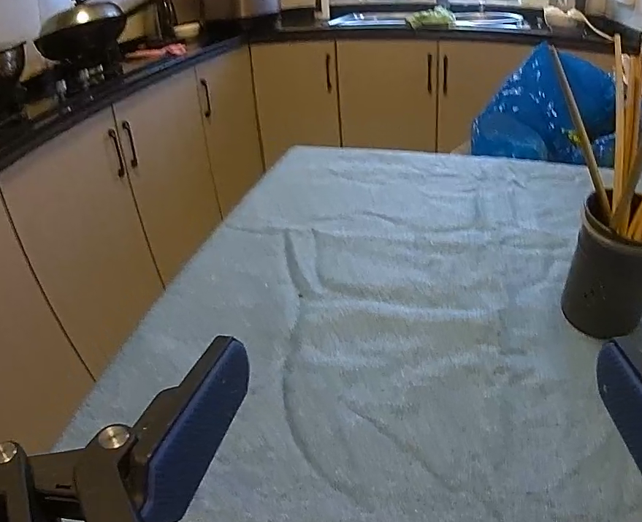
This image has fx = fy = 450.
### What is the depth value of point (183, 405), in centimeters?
8.2

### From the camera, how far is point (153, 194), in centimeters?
124.5

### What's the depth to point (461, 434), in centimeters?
26.9

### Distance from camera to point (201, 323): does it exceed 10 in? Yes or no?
Yes.

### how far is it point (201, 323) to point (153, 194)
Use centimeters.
97.5

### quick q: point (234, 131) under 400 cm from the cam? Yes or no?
Yes.

